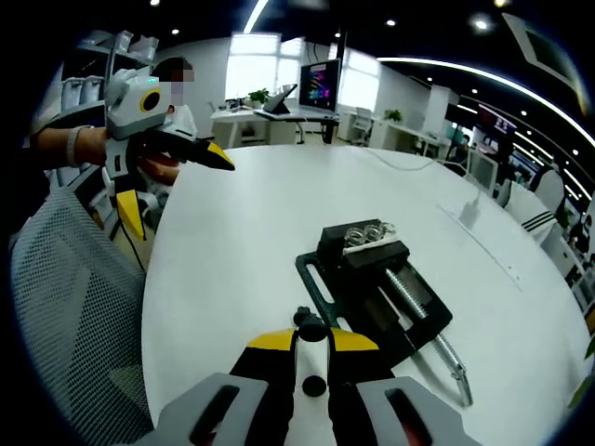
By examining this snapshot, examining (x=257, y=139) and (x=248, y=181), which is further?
(x=257, y=139)

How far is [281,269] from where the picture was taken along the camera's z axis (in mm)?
213

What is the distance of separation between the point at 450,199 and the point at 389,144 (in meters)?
3.715

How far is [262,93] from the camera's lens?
2.361 metres

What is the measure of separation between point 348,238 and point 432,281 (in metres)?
0.143

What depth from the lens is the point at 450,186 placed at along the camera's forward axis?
57.9 centimetres

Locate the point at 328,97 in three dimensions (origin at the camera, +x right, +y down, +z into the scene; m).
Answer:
(0.084, -0.546, 0.631)

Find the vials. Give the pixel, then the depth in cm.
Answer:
(371,231), 19.9 cm

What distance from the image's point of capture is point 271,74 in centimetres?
310.6

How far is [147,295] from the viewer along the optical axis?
15.5 cm

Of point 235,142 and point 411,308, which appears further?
point 235,142

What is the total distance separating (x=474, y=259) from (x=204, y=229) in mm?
454

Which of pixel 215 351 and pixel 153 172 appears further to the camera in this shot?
pixel 153 172

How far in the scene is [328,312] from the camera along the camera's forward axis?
0.173m

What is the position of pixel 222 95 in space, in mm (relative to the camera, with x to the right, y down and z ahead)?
(-1759, -2936, 3049)

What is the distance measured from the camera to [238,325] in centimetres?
15.6

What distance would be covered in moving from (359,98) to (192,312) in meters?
5.200

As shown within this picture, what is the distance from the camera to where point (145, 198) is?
604mm
